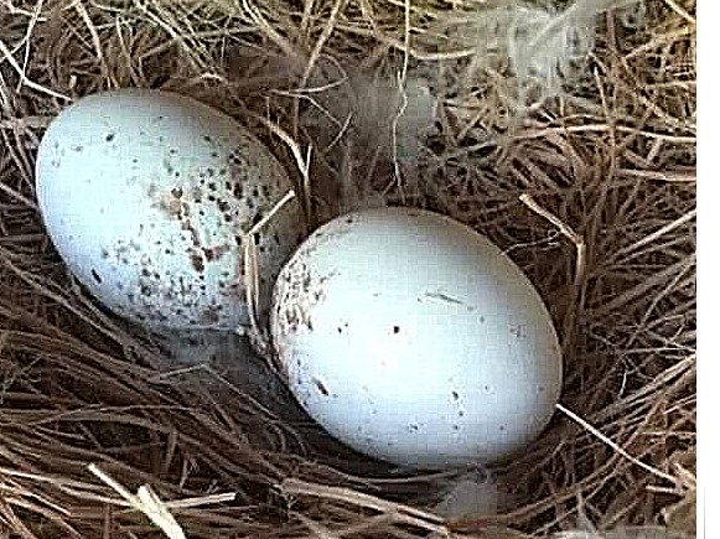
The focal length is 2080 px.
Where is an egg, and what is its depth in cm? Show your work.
Position in the image: (414, 341)
Endpoints: (283, 267), (550, 415)
Size in the image = sqrt((550 - 283)^2 + (415 - 267)^2) = 305 px
True size ≈ 3.8 cm
Distance = focal length * true size / size in the image = 2080 * 3.8 / 305 = 25.9 cm
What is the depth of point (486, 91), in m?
0.288
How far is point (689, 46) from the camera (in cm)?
26.7
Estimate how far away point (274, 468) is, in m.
0.264
